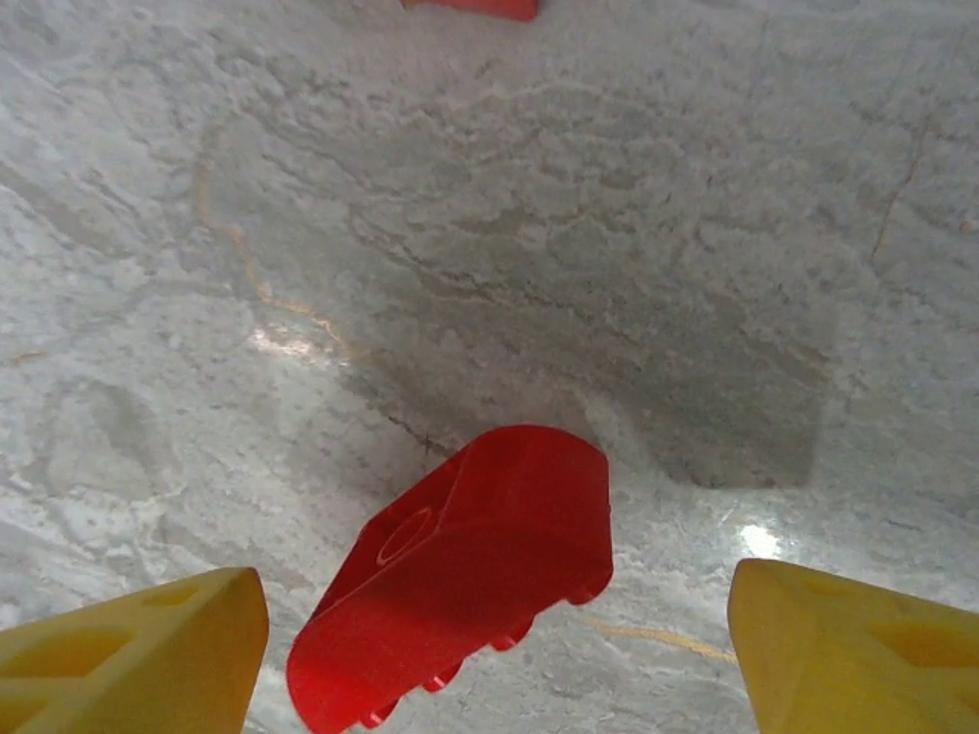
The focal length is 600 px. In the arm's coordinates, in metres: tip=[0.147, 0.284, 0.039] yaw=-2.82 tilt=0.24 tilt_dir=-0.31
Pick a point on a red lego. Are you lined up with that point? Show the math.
Red lego: at (500, 535)
Going straight down, the gripper lands at: (498, 593)
Error right in the picture ≈ 0.002 m
Error up in the picture ≈ 0.014 m
Picture right, in the arm's axes = (cos(yaw), sin(yaw)) = (cos(-2.82), sin(-2.82)) = (-0.949, -0.316)
Picture up, in the arm's axes = (-sin(yaw), cos(yaw)) = (0.316, -0.949)
Move = error right × picture right + error up × picture up = 0.002 × (-0.949, -0.316) + 0.014 × (0.316, -0.949) = (0.003, -0.014) m
Target = tip + move = (0.147, 0.284) + (0.003, -0.014) = (0.150, 0.270) m
Length of the move = √(0.003² + (-0.014)²) = 0.014 m
Lined up (within 0.02 m)? 0.014 < 0.02, so yes
